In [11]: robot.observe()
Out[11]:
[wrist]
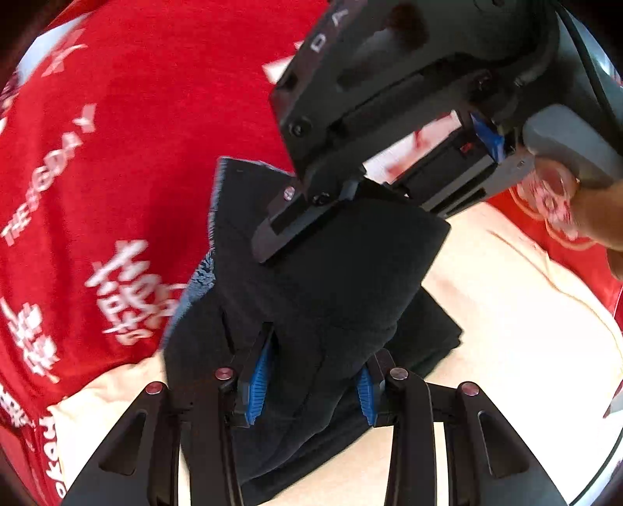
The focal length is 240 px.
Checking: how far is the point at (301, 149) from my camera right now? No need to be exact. About 0.06 meters from the camera.
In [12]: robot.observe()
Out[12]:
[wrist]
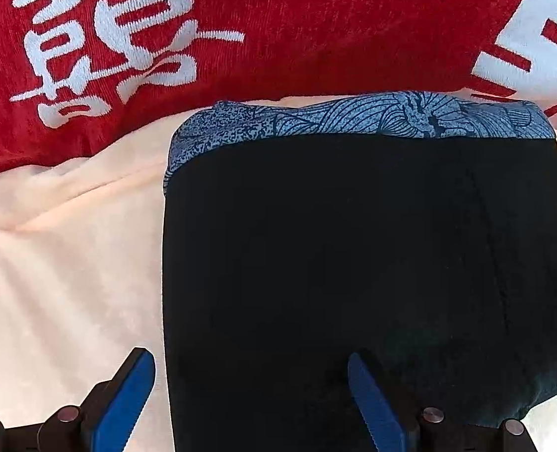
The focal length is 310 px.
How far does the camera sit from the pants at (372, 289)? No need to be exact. 0.13 meters from the camera.
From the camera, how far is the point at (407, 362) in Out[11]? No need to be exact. Depth: 0.20 meters.
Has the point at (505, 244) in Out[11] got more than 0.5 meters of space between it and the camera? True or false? false
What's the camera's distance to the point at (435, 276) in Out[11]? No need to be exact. 0.27 meters or so.
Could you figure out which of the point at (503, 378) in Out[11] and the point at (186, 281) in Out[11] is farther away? the point at (186, 281) in Out[11]
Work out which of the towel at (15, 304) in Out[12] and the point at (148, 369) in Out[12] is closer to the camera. It's the point at (148, 369) in Out[12].
